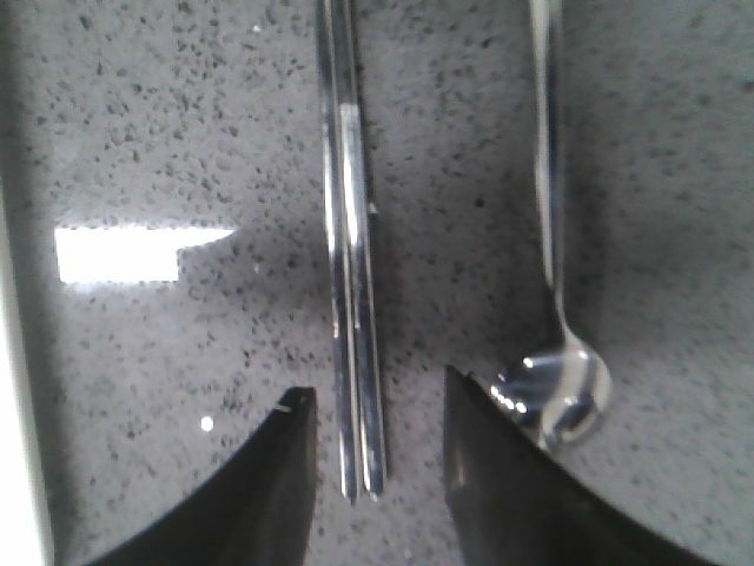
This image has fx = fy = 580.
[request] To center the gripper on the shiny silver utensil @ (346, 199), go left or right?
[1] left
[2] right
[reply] 1
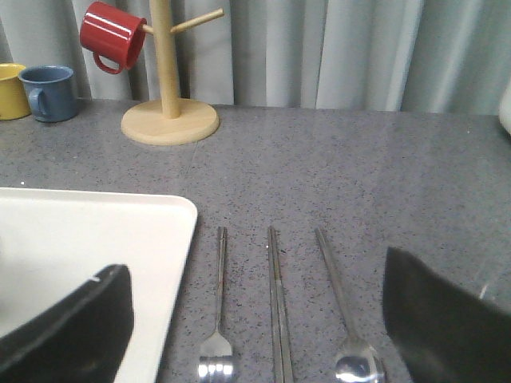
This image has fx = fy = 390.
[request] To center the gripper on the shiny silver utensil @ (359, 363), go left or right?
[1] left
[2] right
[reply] 2
